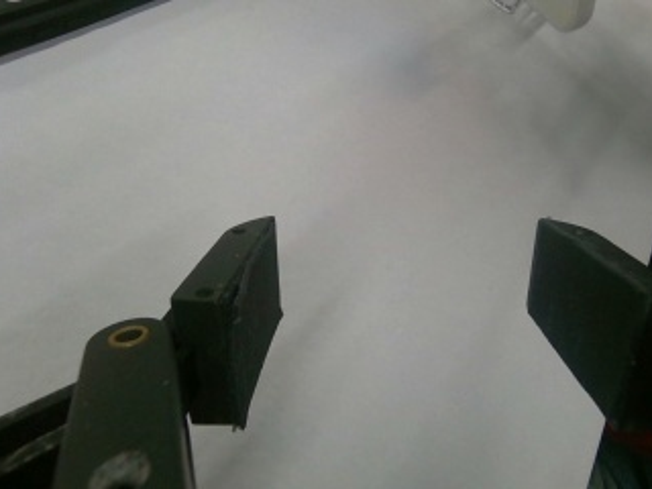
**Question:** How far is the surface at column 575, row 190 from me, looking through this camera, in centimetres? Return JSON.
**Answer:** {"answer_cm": 23.8}

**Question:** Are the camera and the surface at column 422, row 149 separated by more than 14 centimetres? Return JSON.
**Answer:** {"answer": true}

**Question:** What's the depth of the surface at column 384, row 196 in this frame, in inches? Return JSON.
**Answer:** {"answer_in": 7.8}

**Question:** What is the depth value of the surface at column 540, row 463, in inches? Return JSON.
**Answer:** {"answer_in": 6.2}

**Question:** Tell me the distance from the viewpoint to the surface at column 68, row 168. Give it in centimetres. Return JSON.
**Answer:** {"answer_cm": 16.4}

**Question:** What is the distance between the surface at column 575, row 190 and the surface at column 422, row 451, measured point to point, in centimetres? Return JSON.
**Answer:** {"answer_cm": 17.3}

